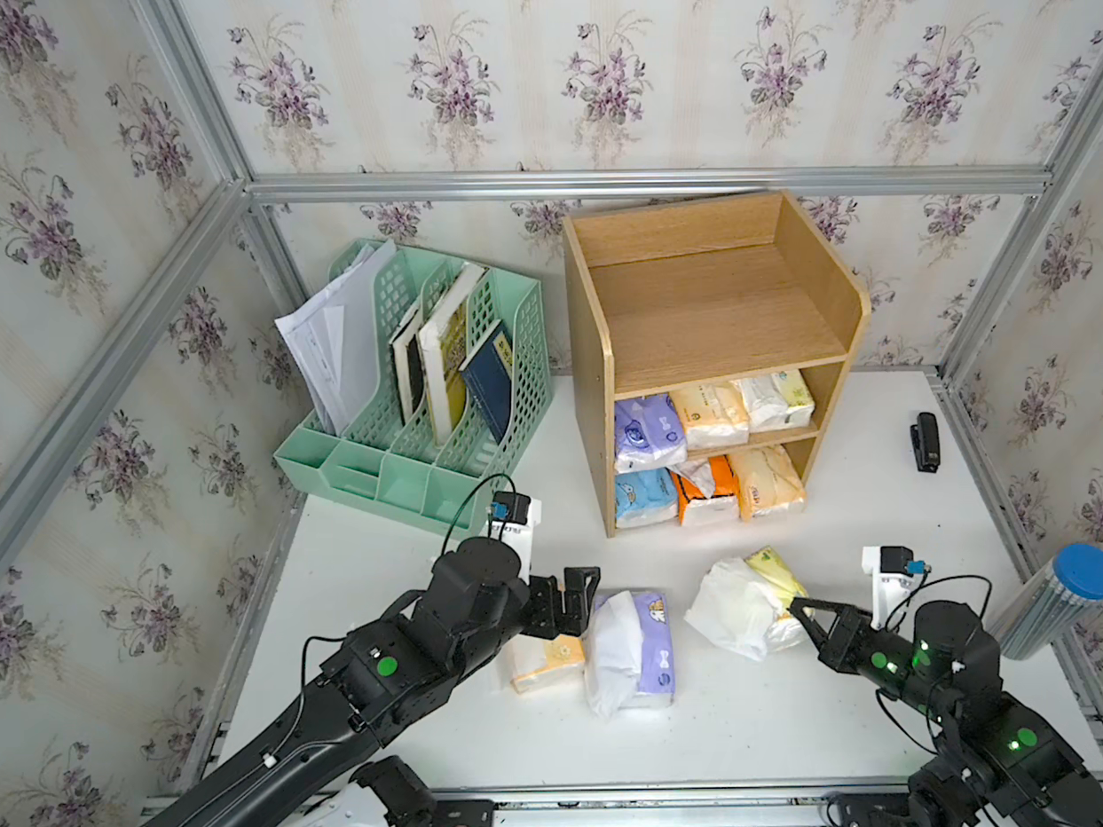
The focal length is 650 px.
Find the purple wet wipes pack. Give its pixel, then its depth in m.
(649, 432), 0.853 m
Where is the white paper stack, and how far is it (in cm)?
(334, 338), 93.1 cm
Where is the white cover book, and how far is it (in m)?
(407, 345), 0.974 m
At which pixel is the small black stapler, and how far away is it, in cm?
(925, 431), 109.2 cm
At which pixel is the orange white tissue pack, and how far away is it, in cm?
(706, 491), 92.5 cm
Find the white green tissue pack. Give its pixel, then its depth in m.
(776, 400), 0.887 m
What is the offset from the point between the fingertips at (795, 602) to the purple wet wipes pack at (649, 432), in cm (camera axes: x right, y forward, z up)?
-17.2, 7.7, 20.3
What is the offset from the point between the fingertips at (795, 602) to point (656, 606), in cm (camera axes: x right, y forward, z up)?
-16.2, 9.6, -3.1
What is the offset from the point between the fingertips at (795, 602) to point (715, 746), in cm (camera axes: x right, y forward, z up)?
-8.9, 4.5, -19.5
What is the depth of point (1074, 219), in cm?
95.1
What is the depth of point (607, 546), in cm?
100.7
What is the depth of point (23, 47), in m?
0.626
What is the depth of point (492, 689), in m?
0.863
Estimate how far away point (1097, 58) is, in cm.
85.6
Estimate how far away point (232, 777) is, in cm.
44.8
